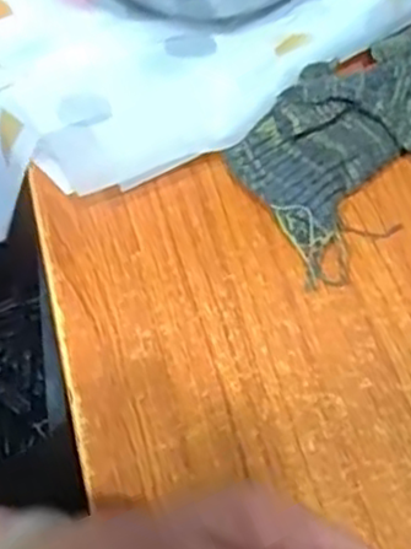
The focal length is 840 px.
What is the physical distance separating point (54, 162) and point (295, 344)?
179mm

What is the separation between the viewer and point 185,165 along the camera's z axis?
0.483 metres

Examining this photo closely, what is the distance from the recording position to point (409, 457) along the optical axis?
0.388 metres

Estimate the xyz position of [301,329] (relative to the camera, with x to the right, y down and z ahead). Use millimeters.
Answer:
(50, 29, 428)

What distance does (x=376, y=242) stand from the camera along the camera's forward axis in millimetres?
453

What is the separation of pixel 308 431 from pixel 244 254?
105 mm

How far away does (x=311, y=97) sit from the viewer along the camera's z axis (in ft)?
1.524

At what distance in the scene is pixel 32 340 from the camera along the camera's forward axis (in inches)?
39.09

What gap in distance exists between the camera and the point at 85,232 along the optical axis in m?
0.469

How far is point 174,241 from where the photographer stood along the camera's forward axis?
18.10 inches

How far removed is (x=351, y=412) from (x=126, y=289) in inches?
5.30

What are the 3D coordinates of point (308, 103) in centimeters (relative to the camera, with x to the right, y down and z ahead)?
(5.8, -9.5, 46.5)

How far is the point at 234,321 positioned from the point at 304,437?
0.072 m

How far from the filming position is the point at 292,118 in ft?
1.520

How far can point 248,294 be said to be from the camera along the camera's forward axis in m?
0.439

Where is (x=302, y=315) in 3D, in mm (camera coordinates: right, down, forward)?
(51, 21, 433)

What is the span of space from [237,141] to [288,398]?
0.504 feet

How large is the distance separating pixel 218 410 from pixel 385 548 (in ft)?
0.330
